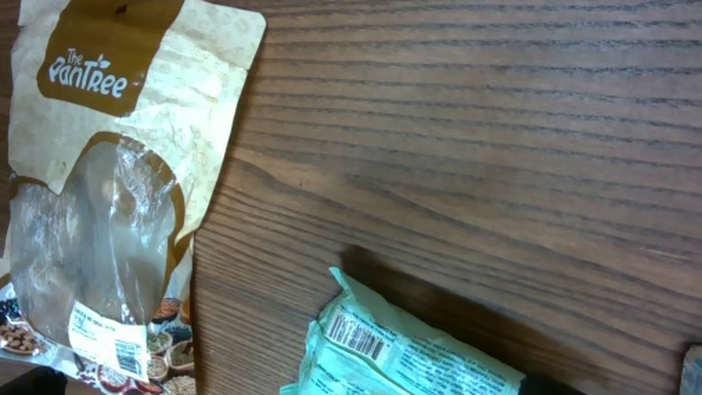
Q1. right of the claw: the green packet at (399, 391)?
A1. Yes.

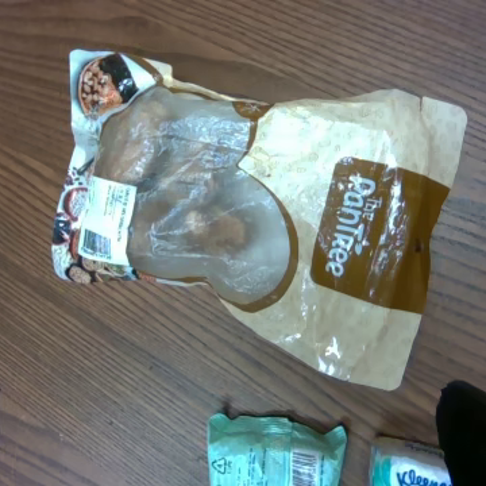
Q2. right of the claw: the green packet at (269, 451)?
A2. Yes.

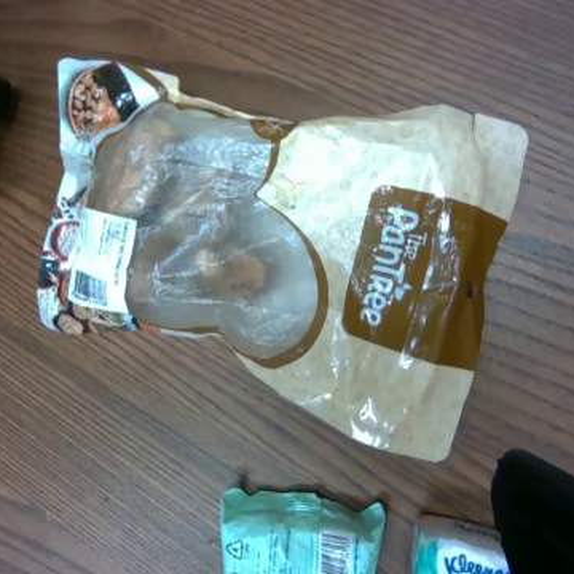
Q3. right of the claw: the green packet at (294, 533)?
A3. Yes.

